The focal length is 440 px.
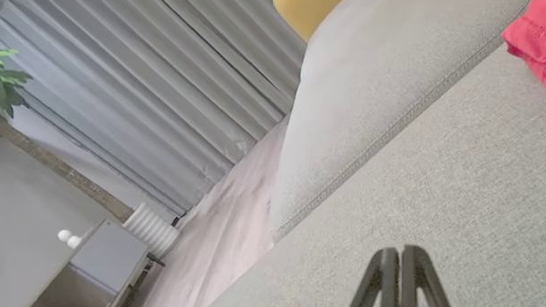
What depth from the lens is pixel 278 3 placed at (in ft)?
9.404

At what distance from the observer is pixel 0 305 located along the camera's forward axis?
2725mm

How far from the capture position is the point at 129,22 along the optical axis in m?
3.853

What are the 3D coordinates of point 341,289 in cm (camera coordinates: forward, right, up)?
(28.5, 4.2, -8.9)

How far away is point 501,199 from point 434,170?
0.081 meters

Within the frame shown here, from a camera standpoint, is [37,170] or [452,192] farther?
[37,170]

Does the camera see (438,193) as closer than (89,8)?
Yes

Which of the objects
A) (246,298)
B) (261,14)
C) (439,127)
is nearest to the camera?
(439,127)

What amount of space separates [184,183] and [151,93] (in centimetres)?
78.7

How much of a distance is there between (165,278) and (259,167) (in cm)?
92.0

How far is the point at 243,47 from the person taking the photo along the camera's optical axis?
3.799m

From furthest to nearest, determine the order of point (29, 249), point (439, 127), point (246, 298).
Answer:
1. point (29, 249)
2. point (246, 298)
3. point (439, 127)

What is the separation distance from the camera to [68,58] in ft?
13.148

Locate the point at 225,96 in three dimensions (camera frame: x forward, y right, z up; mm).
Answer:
(3949, -355, 443)

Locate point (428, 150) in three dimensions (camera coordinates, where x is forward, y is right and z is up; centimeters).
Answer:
(33.3, 11.8, 0.4)

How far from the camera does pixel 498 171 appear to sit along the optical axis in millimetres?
237

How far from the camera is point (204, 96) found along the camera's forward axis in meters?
3.973

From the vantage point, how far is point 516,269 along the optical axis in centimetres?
17.7

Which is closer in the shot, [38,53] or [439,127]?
[439,127]

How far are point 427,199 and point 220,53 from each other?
3675 mm

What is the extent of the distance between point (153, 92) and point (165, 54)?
324mm

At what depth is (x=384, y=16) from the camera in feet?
3.584
